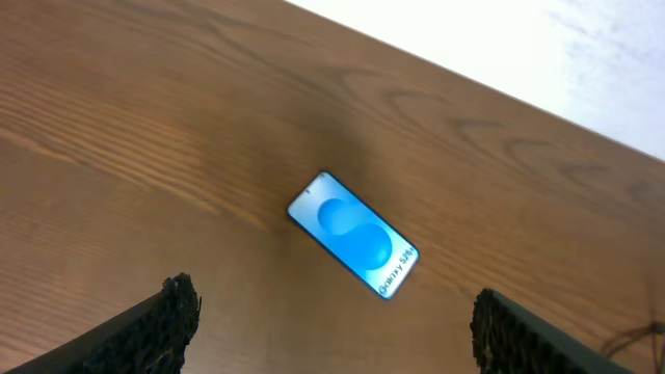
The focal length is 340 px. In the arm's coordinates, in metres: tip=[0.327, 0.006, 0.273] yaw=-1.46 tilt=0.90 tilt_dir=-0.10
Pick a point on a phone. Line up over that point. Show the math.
Phone: at (347, 228)
Spot straight below the gripper: (261, 326)
Gap right in the image ≈ 0.089 m
Gap up in the image ≈ 0.111 m
Image right, in the arm's axes = (cos(yaw), sin(yaw)) = (cos(-1.46), sin(-1.46)) = (0.111, -0.994)
Image up, in the arm's axes = (-sin(yaw), cos(yaw)) = (0.994, 0.111)
Move = gap right × image right + gap up × image up = 0.089 × (0.111, -0.994) + 0.111 × (0.994, 0.111) = (0.120, -0.076) m
New position = tip + move = (0.327, 0.006) + (0.120, -0.076) = (0.447, -0.070) m
Distance to move = √(0.120² + (-0.076)²) = 0.142 m
Lined up to begin with (within 0.02 m)? 0.142 ≥ 0.02, so no
